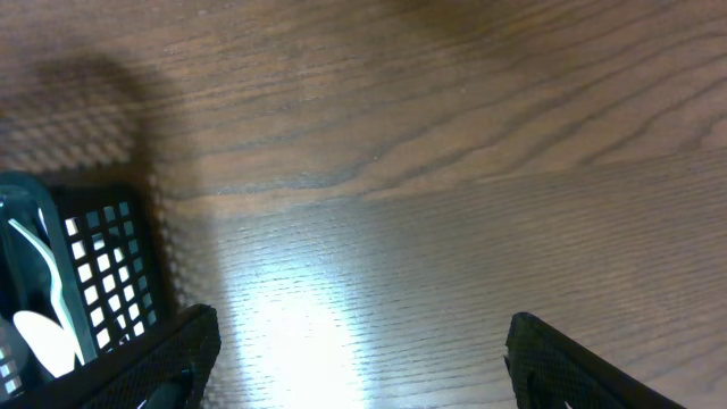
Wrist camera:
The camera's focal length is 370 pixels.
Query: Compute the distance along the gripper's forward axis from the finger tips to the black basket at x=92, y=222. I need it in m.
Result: 0.101
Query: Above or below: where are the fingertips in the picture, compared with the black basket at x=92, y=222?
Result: below
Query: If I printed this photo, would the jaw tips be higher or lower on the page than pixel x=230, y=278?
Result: lower
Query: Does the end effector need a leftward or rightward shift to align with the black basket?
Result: left
